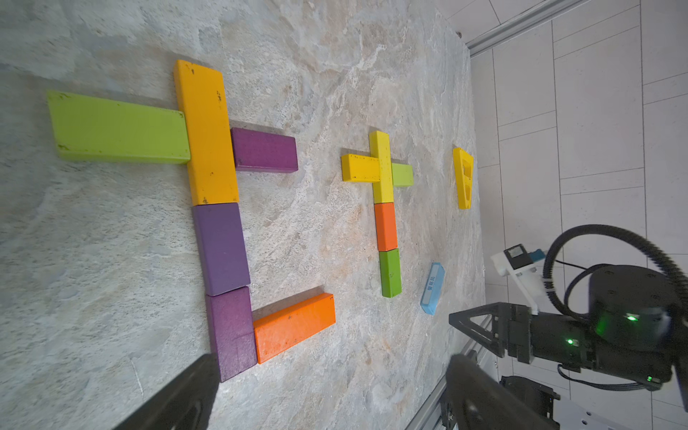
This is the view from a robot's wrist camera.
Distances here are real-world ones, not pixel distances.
line length the spot at (579, 341) to the spot at (438, 319) - 19.7 cm
line length the spot at (331, 122) to the spot at (171, 349) - 24.2 cm
line length the spot at (580, 399) to the spot at (541, 273) - 57.0 cm
depth offset the spot at (438, 319) relative to the spot at (579, 341) - 16.7 cm
depth at the spot at (331, 122) - 27.2 cm
the spot at (171, 349) range from camera - 15.9 cm
nearest to cam (the spot at (541, 273)|the spot at (183, 267)) - The spot at (183, 267)
depth of the spot at (580, 399) - 62.9 cm
